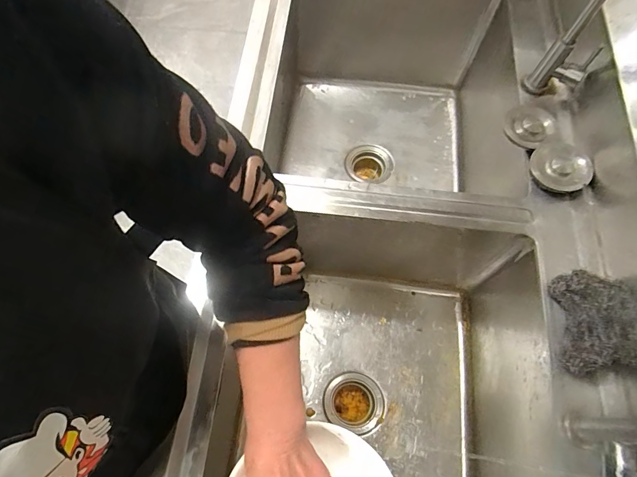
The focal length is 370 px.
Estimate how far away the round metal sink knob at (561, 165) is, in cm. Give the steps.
Opposite edges: (529, 169), (594, 169)
Real size ≈ 9.7 cm
Size in the image = 594 − 529 = 65 px
Distance = focal length × real size / size in the image = 370 × 9.7 / 65 = 55.2 cm
